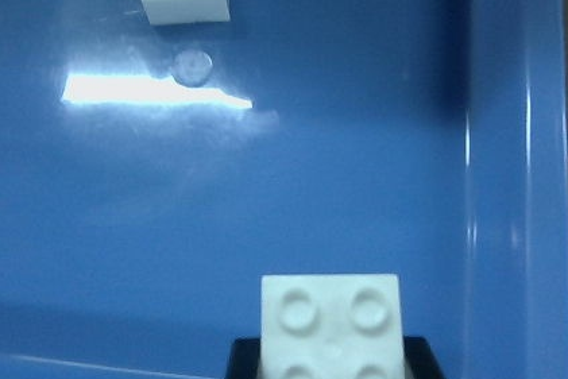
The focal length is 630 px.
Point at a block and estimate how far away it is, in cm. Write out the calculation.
Position in the image: (331, 327)
Edges: (262, 348), (402, 348)
Size in the image = 402 - 262 = 140 px
Real size: about 3.1 cm
Depth = focal length * real size / size in the image = 630 * 3.1 / 140 = 13.9 cm
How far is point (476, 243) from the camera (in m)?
0.220
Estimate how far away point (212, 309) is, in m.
0.222
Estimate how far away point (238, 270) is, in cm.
22.6
